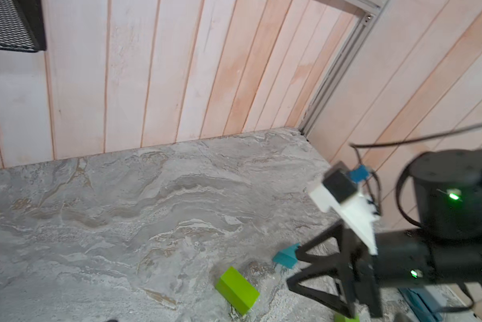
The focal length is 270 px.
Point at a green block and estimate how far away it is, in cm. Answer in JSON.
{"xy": [234, 287], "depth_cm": 38.9}
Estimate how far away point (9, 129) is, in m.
0.38
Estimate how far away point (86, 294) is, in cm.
33.7
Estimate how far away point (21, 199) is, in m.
0.38
